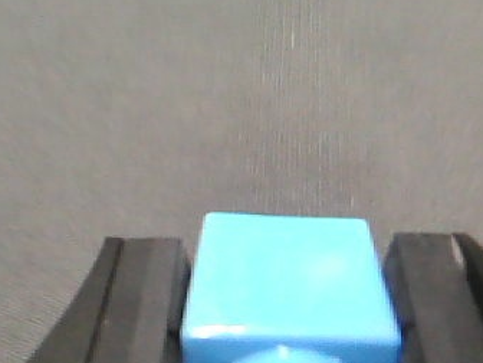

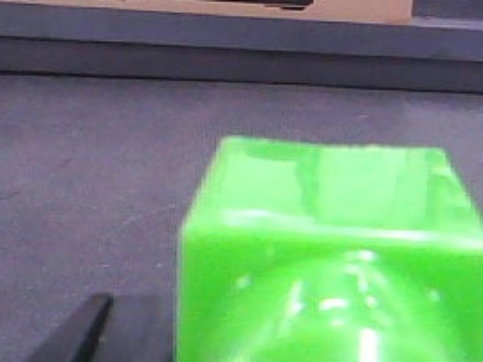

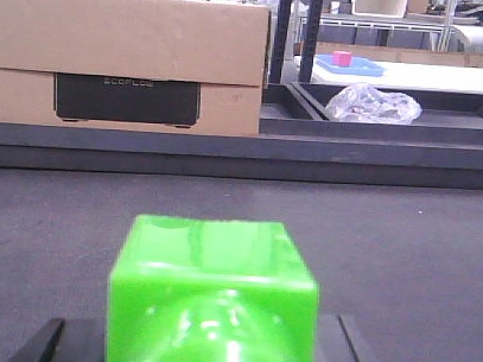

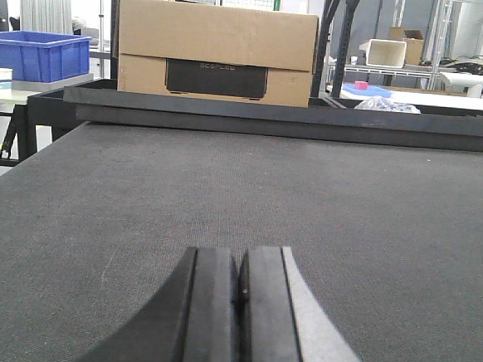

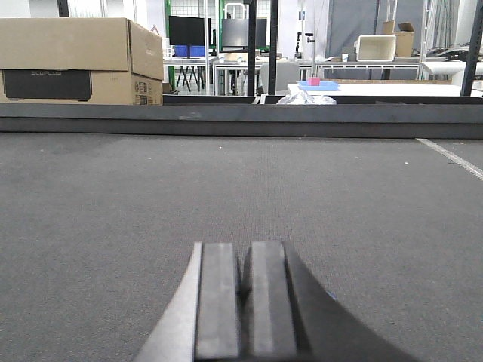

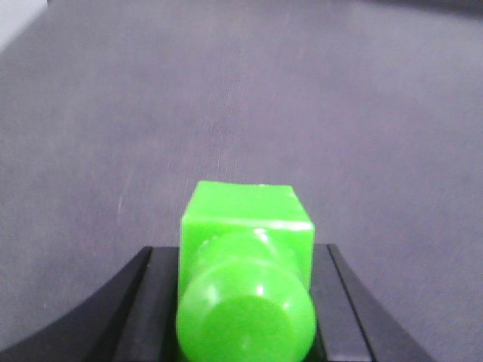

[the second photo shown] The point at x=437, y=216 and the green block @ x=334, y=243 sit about thirteen millimetres from each other.
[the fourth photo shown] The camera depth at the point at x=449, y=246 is five hundred thirty-two millimetres.
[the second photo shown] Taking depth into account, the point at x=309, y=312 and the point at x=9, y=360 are five hundred five millimetres apart.
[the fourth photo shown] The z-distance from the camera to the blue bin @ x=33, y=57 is one thousand four hundred forty millimetres.
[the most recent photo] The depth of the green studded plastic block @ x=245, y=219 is ninety-three millimetres.
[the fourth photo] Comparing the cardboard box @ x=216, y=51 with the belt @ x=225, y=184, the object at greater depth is the cardboard box.
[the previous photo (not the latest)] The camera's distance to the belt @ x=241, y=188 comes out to six hundred twenty-six millimetres.
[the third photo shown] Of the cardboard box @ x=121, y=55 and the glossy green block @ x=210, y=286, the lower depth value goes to the glossy green block.
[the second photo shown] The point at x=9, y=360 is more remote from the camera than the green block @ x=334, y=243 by four hundred sixty-eight millimetres.
